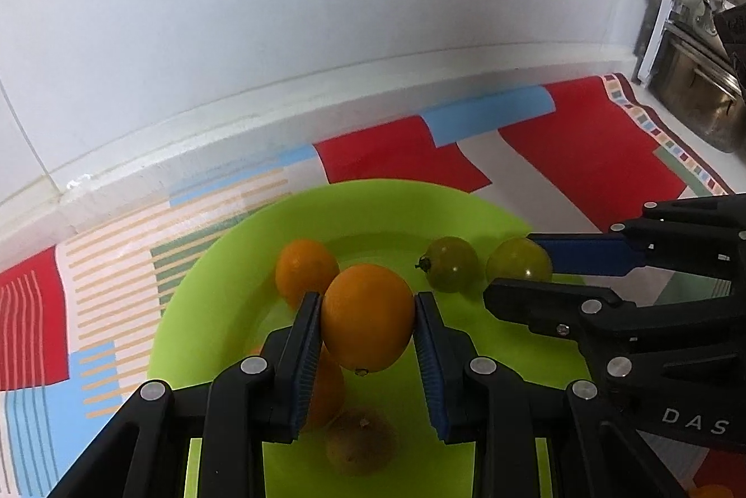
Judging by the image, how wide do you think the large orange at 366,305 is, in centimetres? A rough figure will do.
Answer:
~3 centimetres
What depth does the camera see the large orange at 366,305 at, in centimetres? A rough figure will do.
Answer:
~10 centimetres
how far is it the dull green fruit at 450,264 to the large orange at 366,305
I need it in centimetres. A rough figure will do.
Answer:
~7 centimetres
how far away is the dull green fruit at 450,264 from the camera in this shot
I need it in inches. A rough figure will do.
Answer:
~6 inches
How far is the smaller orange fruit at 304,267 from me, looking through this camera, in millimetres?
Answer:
~152 millimetres
